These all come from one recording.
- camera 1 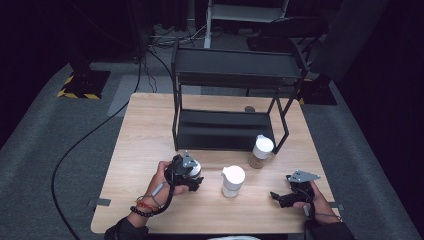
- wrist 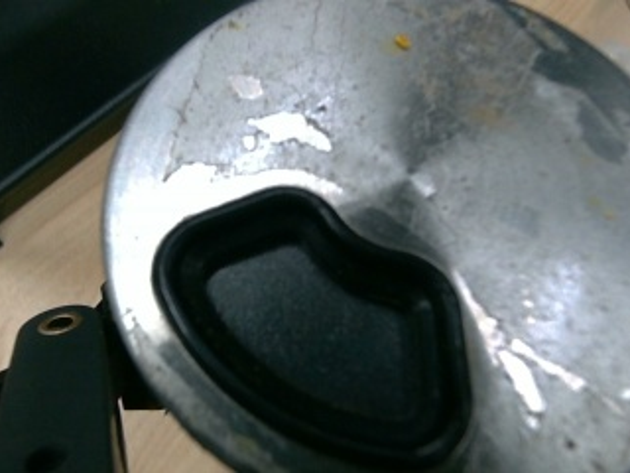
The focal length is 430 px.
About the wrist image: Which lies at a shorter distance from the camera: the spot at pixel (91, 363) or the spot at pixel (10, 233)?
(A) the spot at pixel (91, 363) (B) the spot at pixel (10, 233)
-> A
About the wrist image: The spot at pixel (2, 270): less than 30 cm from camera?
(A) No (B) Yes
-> B
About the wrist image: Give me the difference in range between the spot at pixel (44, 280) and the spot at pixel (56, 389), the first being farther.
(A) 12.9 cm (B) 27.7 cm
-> A
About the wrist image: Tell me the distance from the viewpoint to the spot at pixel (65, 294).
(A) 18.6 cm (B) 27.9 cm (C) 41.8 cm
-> A
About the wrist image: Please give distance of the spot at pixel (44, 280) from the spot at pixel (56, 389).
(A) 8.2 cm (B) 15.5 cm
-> B
